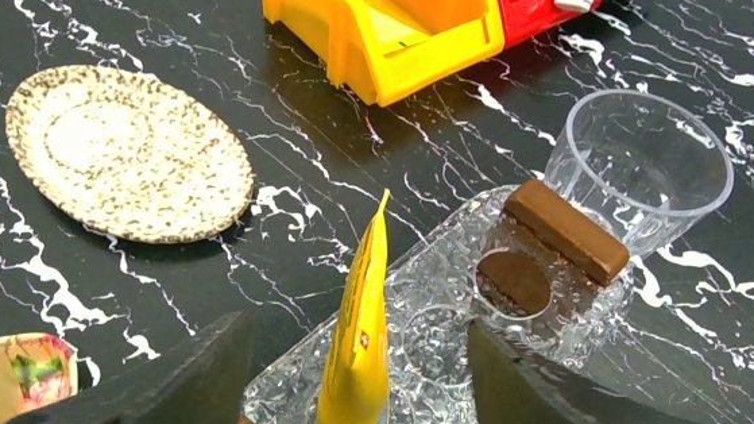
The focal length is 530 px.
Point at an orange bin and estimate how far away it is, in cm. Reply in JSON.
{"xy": [383, 50], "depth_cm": 35.0}
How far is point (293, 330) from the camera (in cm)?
28.9
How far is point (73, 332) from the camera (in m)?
0.277
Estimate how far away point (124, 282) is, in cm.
29.5
